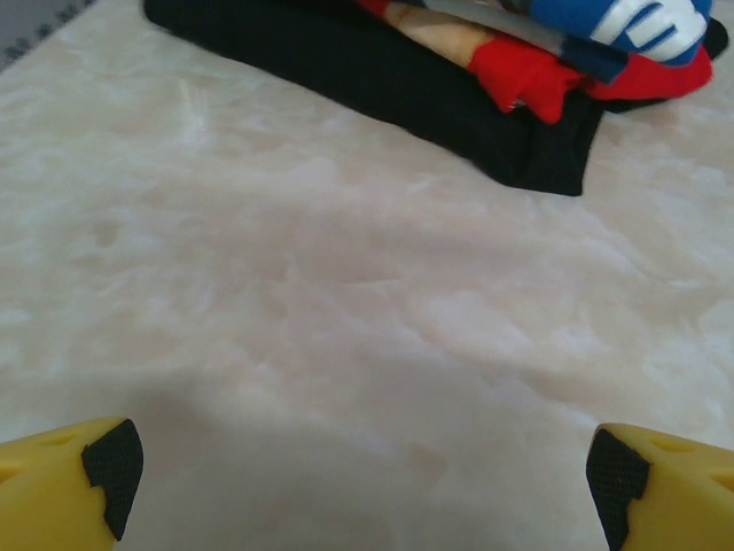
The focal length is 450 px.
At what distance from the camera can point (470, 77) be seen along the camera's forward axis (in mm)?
204

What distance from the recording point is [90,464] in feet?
0.26

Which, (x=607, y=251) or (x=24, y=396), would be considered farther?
(x=607, y=251)

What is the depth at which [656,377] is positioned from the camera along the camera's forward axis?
0.518 feet

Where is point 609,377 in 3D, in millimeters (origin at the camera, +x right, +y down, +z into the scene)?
(87, 34, 157)

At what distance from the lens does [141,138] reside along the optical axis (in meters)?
0.21

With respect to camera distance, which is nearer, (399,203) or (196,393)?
(196,393)

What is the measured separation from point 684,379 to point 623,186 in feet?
0.34

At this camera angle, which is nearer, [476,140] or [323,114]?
[476,140]

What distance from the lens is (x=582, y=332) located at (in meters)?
0.17

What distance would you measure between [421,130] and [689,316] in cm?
14.1

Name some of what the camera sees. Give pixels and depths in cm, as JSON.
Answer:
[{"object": "red shirt", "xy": [539, 80], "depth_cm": 18.1}]

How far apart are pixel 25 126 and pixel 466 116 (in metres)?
0.21

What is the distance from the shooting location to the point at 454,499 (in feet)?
0.42

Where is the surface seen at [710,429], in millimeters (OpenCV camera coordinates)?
(116, 50, 148)

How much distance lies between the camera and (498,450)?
0.453ft

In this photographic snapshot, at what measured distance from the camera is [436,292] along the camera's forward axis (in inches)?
6.80

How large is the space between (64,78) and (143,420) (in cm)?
20.5
